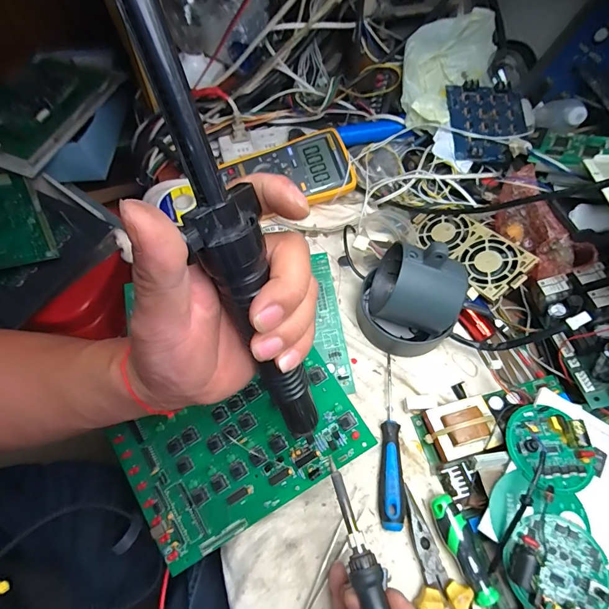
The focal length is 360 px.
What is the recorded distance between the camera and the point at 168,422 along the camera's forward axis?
0.334 meters

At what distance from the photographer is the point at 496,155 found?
0.469m

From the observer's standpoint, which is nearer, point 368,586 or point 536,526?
point 368,586

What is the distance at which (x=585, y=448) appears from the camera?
305 millimetres

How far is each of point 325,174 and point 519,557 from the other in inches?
17.21

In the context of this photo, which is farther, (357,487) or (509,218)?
(509,218)

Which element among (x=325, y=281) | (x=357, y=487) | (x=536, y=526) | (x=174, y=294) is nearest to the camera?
(x=174, y=294)

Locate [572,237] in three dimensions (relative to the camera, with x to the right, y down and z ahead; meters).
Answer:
(0.266, -0.067, 0.357)

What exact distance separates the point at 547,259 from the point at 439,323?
0.437 feet

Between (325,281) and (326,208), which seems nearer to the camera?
(325,281)

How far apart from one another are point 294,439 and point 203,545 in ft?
0.408

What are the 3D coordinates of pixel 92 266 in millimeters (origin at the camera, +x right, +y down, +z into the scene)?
(-399, -71, 679)

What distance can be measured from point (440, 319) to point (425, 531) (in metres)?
0.191

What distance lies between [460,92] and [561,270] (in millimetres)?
297

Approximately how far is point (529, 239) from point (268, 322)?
1.209 feet

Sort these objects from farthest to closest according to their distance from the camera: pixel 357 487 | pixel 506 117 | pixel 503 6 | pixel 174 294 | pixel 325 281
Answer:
pixel 503 6 → pixel 506 117 → pixel 325 281 → pixel 357 487 → pixel 174 294

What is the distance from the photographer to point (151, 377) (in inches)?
7.26

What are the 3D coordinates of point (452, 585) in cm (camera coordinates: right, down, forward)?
(11.9, 22.6, 29.0)

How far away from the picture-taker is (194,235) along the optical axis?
15.4 centimetres

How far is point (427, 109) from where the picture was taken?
483 mm

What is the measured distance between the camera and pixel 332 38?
1.948 feet

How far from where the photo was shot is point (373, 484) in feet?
1.123

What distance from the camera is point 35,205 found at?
23.77 inches
